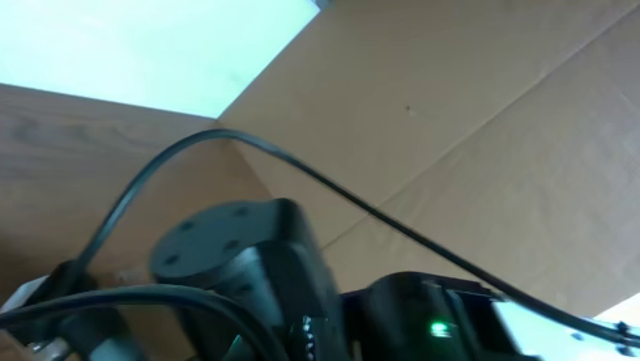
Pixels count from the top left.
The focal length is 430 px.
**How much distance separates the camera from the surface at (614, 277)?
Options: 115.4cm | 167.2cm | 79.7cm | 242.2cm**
79.7cm

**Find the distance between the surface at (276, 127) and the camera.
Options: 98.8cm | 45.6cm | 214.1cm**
98.8cm

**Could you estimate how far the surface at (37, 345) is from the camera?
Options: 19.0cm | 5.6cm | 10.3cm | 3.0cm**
19.0cm

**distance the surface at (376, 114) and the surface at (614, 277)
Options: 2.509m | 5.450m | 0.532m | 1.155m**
0.532m

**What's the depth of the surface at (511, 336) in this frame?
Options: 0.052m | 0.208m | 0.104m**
0.208m

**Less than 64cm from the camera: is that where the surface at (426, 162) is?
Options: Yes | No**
No

